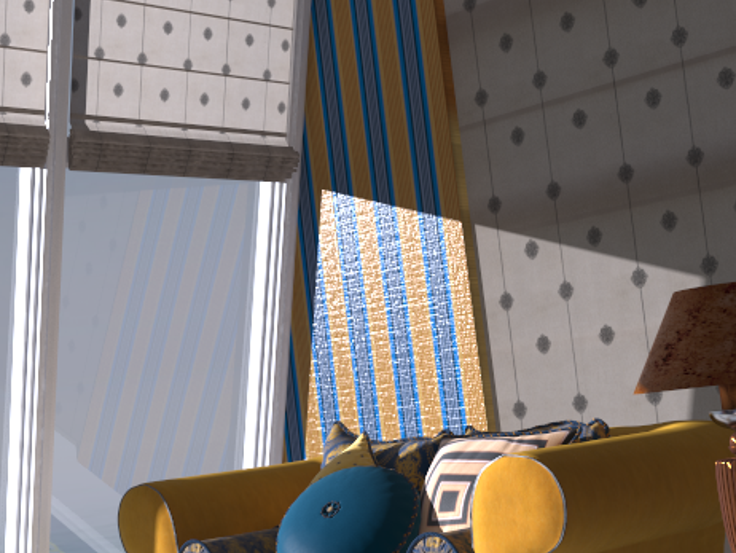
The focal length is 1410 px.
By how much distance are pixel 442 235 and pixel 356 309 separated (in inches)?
24.6

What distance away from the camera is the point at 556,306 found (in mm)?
6049

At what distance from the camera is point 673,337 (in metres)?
3.12

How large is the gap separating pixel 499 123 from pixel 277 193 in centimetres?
126

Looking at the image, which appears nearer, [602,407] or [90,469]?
[602,407]

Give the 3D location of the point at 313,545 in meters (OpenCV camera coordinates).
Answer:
(-0.16, 0.79, 4.10)

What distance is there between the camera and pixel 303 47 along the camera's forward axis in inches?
272

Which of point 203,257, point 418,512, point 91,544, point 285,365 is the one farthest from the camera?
point 203,257

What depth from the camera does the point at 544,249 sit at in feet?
20.0

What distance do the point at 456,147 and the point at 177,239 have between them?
84.1 feet

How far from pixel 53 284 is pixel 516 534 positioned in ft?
9.91

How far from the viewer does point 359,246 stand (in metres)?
6.75

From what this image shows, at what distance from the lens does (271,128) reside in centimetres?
686

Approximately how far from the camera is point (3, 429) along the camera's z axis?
28.9 m

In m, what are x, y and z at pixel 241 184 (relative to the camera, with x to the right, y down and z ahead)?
(-2.93, -2.13, 32.64)

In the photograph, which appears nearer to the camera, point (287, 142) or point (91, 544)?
point (287, 142)

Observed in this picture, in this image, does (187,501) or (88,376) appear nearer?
(187,501)

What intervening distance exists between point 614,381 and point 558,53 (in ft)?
4.57

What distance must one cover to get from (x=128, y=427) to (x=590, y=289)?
25.5 meters

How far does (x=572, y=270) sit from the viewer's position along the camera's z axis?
599 cm

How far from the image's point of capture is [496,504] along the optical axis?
11.7ft

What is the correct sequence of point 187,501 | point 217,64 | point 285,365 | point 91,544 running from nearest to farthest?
point 187,501, point 217,64, point 285,365, point 91,544

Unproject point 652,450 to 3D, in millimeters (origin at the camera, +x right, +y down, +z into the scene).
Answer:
(756, 464, 3806)
